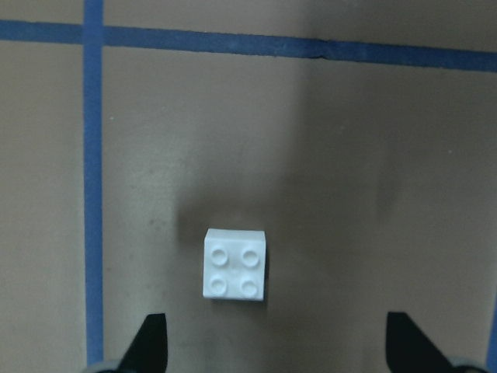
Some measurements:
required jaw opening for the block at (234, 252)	0.03 meters.
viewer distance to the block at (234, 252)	0.19 meters.
